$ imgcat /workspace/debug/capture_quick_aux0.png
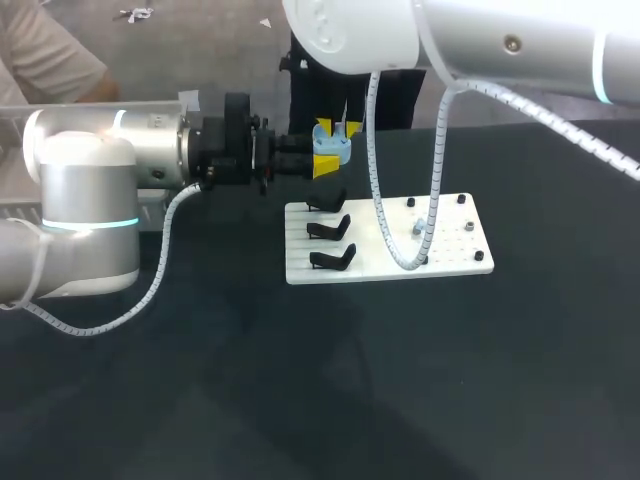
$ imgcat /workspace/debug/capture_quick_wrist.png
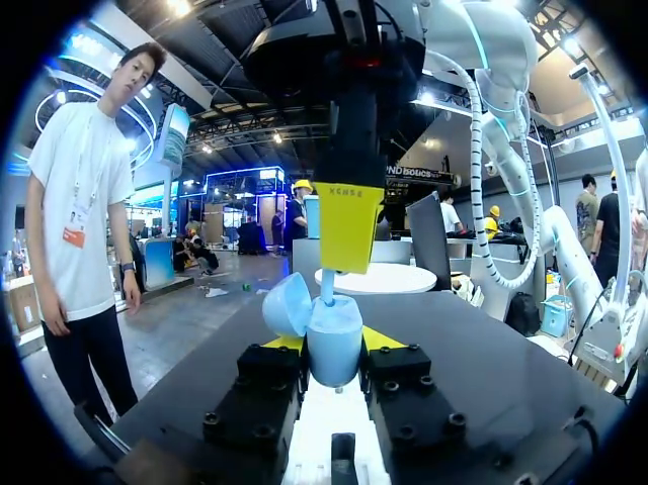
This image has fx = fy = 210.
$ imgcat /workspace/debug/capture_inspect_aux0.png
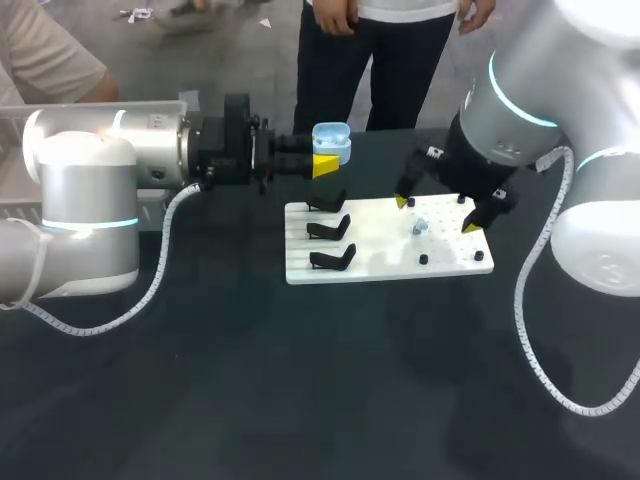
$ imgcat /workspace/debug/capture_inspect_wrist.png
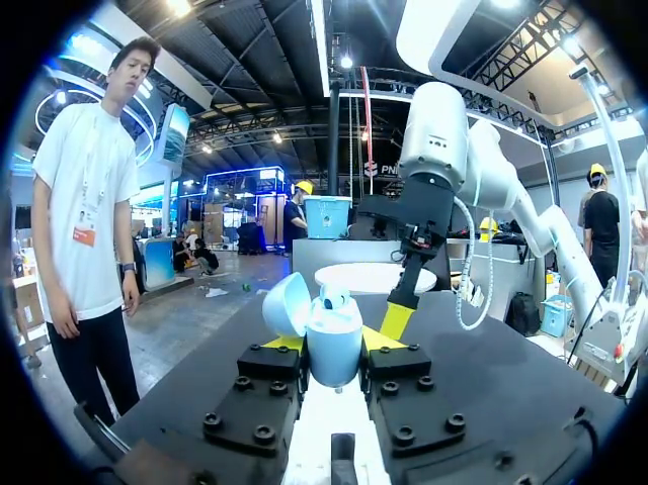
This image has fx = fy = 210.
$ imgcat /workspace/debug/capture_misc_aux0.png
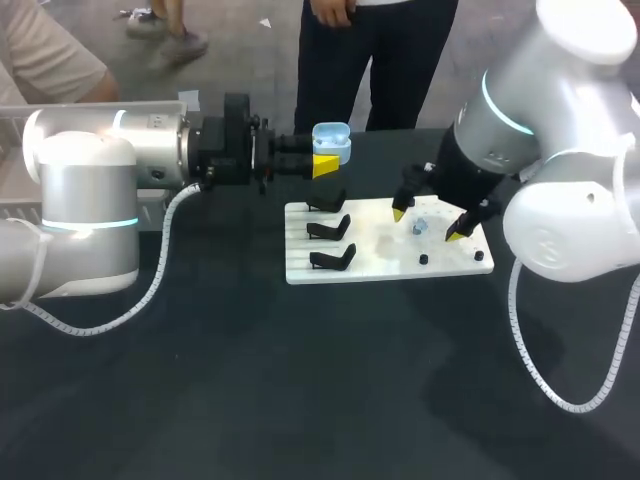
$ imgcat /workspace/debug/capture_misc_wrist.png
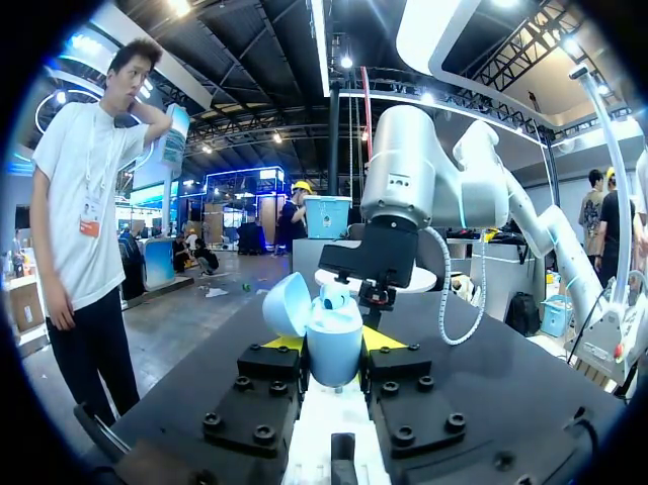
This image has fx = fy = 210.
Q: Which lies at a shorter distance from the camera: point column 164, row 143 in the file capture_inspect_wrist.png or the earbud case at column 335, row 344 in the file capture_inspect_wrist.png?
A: That would be the earbud case at column 335, row 344 in the file capture_inspect_wrist.png.
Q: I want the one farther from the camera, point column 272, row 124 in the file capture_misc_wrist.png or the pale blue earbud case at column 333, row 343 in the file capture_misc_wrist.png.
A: I'd go with point column 272, row 124 in the file capture_misc_wrist.png.
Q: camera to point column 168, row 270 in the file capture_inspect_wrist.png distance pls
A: Somewhere near 2.52 metres.
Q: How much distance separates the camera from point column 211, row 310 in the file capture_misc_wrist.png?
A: It's about 2.08 metres away.
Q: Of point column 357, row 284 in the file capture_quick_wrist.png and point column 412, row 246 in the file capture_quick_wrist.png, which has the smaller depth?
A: Pretty sure it's point column 357, row 284 in the file capture_quick_wrist.png.
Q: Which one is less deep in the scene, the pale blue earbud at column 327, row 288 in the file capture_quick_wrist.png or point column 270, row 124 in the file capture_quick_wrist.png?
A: Closer: the pale blue earbud at column 327, row 288 in the file capture_quick_wrist.png
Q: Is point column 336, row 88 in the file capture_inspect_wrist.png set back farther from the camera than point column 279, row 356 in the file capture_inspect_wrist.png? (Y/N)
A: Y
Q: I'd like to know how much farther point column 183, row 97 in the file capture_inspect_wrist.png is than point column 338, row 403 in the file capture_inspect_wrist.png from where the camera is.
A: 2.13 metres farther.
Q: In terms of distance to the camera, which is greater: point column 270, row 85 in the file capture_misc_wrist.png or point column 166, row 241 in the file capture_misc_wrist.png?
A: It's point column 270, row 85 in the file capture_misc_wrist.png.
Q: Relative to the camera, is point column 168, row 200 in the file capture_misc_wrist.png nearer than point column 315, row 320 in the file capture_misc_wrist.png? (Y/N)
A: N
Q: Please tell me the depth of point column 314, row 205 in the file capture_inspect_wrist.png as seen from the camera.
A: 1.57 metres from the camera.
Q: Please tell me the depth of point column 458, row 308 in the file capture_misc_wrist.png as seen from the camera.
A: It's about 0.52 metres away.
